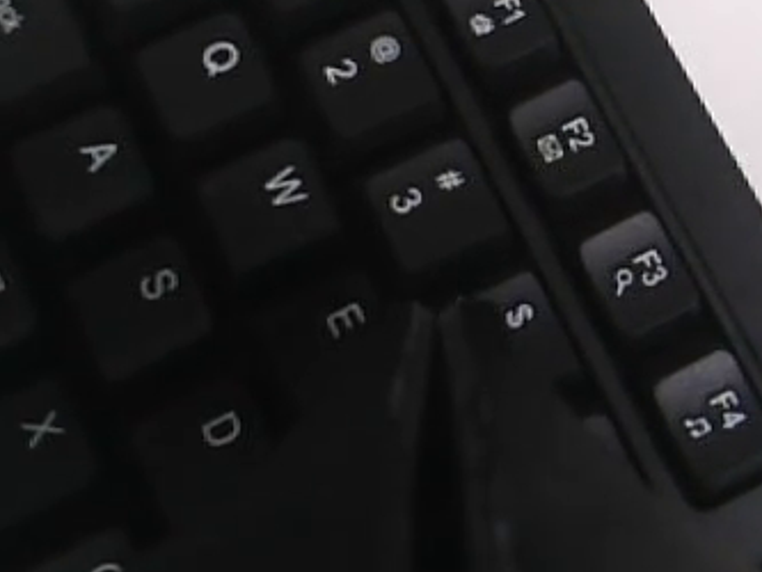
| the keyboard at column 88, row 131 lateral displacement relative to the gripper | 4 centimeters left |
| the keyboard distance along gripper axis | 3 centimeters |
